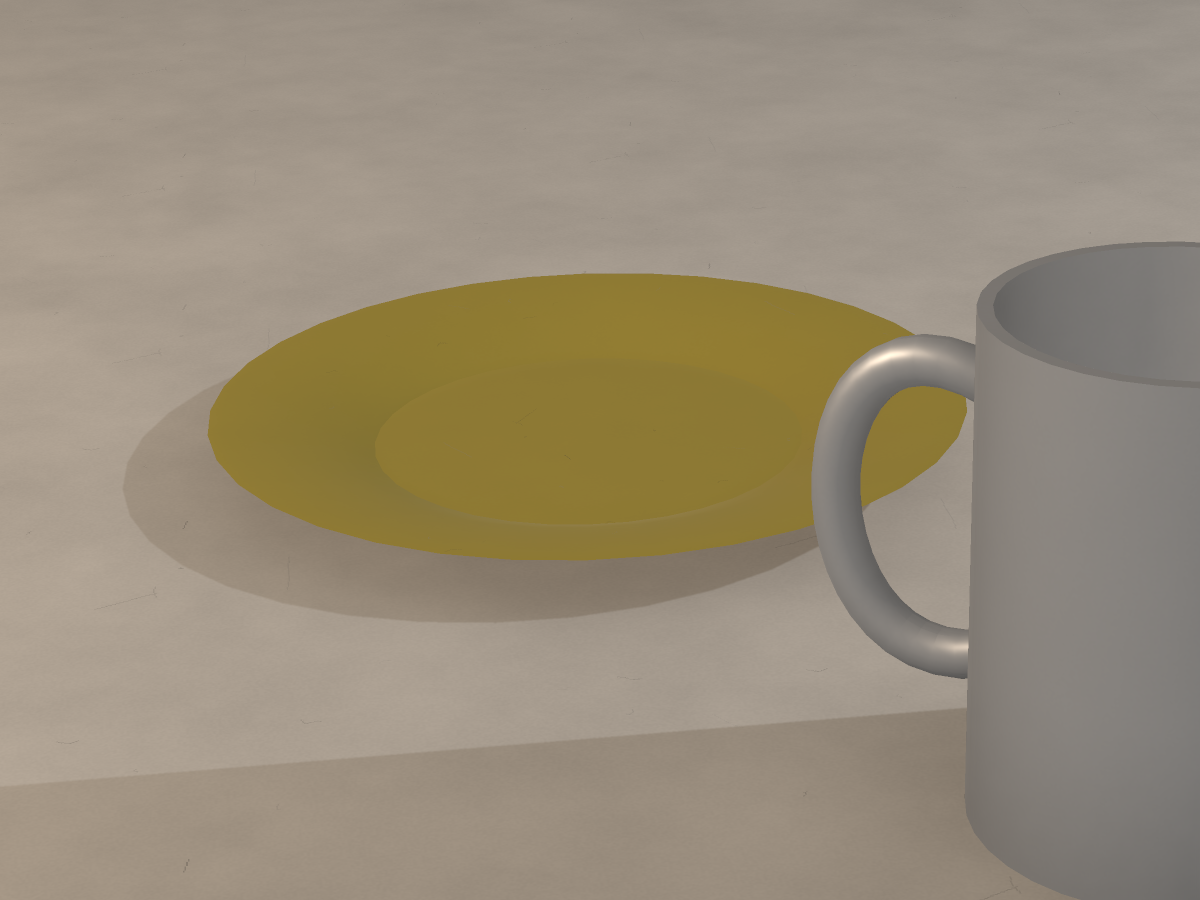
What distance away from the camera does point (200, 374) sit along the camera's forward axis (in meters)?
0.760

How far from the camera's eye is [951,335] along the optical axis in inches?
30.30

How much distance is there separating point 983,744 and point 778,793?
0.048 metres

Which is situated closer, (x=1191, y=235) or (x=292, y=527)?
(x=292, y=527)

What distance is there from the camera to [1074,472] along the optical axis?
468 millimetres

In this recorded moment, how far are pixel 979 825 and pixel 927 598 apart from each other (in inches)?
4.12

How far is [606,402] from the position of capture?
2.363 ft

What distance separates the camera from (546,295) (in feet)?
2.539

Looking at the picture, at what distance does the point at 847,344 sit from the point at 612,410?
0.069 meters

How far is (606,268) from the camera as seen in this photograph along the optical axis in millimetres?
832

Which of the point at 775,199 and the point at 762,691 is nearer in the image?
the point at 762,691

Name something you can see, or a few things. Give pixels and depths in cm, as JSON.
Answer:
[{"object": "mug", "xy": [1059, 562], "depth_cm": 47.6}]

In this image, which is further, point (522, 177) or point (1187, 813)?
point (522, 177)

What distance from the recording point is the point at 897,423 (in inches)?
26.78

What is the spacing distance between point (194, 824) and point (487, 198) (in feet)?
1.322

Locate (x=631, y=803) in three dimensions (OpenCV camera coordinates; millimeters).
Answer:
(6, 70, 536)

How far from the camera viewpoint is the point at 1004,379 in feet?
1.563

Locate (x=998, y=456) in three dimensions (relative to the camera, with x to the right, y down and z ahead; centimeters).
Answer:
(7.1, 0.1, 48.3)
